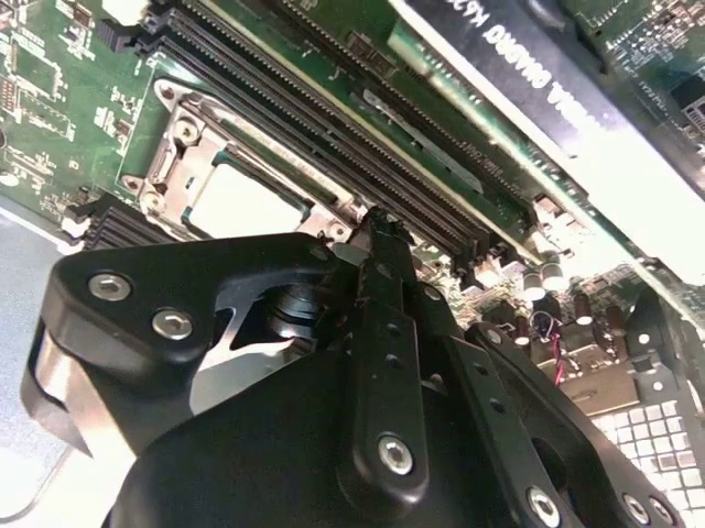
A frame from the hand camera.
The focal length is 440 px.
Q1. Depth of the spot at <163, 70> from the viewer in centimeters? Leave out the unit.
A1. 15.1

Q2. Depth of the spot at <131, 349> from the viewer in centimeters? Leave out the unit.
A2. 6.5

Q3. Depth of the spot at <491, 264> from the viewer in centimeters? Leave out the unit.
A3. 16.2

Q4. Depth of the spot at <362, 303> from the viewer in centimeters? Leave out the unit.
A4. 10.0

